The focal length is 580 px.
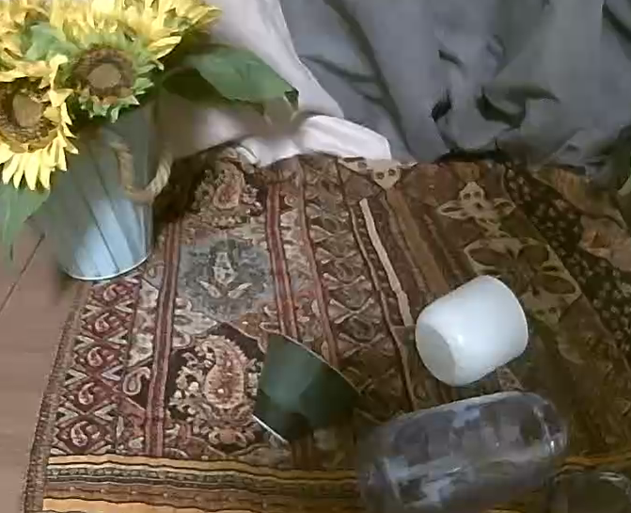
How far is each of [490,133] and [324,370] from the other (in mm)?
410

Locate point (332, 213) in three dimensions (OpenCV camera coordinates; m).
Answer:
(0.019, -0.046, 0.617)

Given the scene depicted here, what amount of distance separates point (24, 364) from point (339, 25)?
46.3 centimetres

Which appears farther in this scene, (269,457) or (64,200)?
(64,200)

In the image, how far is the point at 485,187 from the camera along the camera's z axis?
65.9 centimetres

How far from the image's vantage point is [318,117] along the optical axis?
65.8 centimetres

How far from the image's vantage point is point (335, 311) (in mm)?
487

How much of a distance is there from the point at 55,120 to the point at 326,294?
0.881 ft

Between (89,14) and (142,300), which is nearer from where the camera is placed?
(89,14)

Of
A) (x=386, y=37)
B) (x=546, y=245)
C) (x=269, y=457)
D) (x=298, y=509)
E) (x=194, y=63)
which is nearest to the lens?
(x=298, y=509)

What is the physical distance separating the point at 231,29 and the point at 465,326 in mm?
349

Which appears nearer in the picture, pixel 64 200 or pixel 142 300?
pixel 64 200

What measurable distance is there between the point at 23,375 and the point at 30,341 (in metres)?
0.042

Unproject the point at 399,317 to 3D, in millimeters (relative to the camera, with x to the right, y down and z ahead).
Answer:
(71, 50, 482)

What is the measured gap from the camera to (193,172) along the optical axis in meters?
0.640

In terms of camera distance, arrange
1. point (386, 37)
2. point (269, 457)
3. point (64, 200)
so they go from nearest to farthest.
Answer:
point (269, 457) → point (64, 200) → point (386, 37)

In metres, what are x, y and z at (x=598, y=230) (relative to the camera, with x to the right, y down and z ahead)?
(0.315, -0.040, 0.588)

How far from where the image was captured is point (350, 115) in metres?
0.670

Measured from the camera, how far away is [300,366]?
35.3 centimetres

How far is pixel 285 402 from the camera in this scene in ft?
1.161

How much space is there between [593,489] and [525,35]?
43.3cm

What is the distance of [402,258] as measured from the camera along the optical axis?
1.807 ft

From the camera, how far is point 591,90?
1.766 ft
